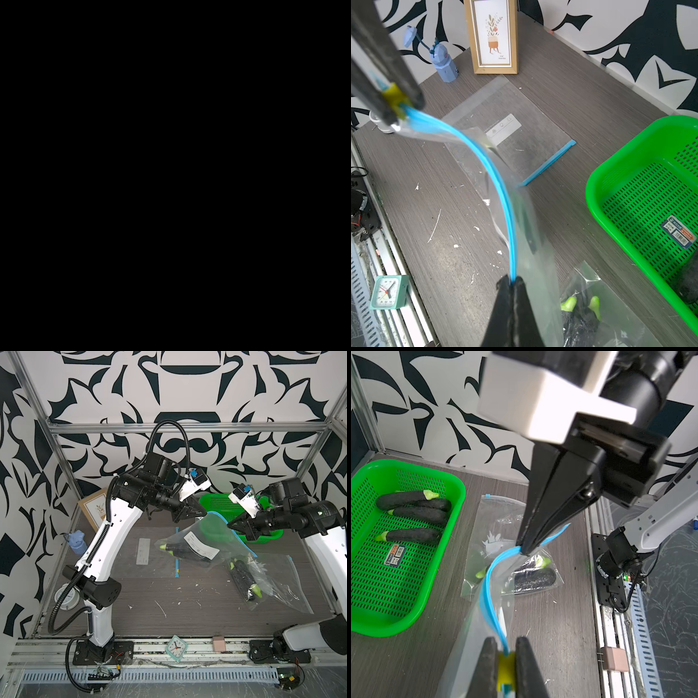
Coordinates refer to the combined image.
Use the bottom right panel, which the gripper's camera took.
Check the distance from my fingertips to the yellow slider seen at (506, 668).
1.3 centimeters
